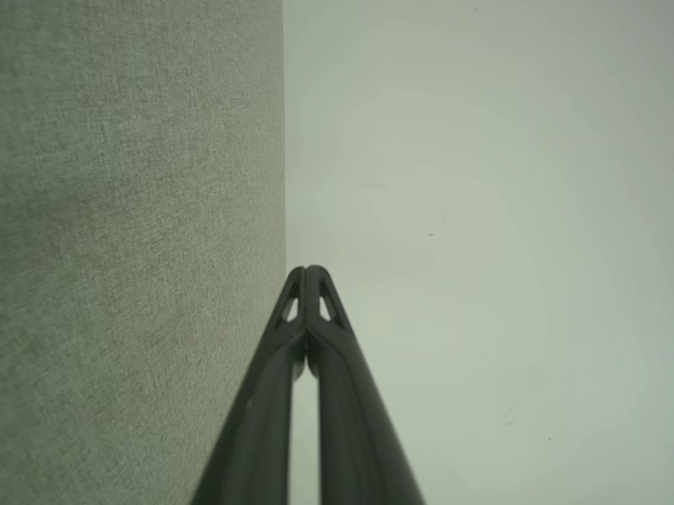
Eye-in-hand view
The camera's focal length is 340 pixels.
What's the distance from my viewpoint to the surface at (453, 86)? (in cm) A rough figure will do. Its depth is about 48 cm.
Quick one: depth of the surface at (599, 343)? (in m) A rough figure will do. Roughly 0.53 m from the viewpoint.
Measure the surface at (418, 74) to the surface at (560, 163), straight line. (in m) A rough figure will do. I'd say 0.22 m.
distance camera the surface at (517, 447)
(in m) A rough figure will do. Roughly 0.61 m.
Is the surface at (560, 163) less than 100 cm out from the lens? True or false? True.
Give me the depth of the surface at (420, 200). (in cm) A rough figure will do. Maybe 52 cm.
